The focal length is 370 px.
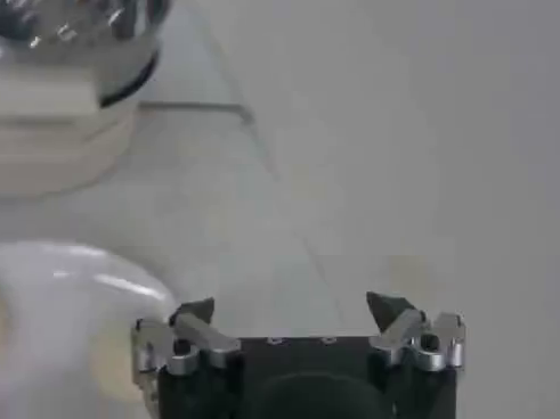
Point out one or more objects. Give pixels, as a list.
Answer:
- plate (34, 285)

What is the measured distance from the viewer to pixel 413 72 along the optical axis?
467 millimetres

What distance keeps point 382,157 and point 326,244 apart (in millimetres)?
128

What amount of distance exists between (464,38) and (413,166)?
0.176 metres

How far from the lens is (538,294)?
413 millimetres

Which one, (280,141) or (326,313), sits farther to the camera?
(280,141)

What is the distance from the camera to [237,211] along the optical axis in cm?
45.8

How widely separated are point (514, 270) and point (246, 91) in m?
0.408

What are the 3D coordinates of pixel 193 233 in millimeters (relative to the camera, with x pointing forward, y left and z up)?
(424, 99, -28)

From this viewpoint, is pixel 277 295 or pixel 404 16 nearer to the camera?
pixel 277 295

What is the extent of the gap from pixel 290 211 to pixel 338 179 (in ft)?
0.243

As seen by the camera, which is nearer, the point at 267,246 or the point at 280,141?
the point at 267,246

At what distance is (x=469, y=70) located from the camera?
457 millimetres

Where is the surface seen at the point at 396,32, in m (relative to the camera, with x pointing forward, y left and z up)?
(0.475, -0.148, 0.225)

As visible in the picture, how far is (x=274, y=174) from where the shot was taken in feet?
1.639

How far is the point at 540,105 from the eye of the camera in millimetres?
455

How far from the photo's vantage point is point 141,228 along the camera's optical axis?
1.323 feet

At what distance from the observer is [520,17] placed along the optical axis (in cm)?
48.0
